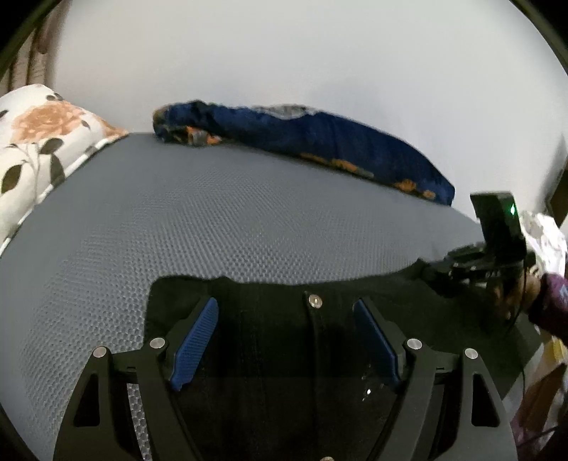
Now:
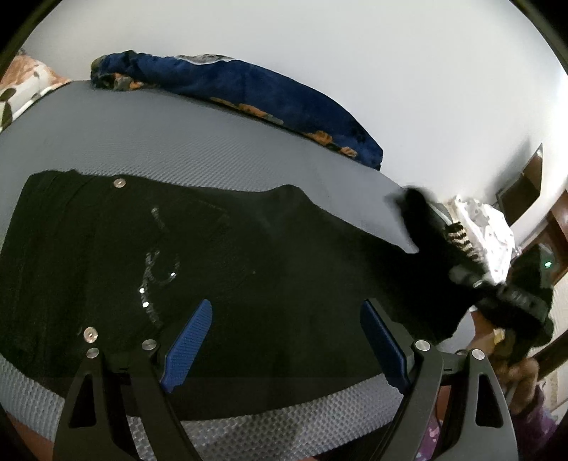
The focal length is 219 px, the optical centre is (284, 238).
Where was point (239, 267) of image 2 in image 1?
hidden
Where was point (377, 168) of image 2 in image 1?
[450, 204]
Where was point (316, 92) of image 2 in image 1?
[397, 139]
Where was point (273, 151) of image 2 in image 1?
[381, 213]
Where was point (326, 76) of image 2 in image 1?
[399, 119]
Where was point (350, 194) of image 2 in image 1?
[445, 244]
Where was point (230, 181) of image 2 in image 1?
[368, 259]
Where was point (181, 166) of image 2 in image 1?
[321, 248]
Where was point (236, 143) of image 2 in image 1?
[350, 209]
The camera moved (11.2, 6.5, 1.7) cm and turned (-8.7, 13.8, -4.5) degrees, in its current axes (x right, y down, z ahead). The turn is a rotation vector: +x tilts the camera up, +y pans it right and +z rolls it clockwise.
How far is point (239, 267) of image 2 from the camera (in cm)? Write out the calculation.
Match in image 1: hidden, so can't triangulate
Depth ≈ 17.6 cm
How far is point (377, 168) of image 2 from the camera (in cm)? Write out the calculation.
Match in image 1: (450, 204)
Lens distortion: too large to triangulate
Depth ≈ 66.5 cm
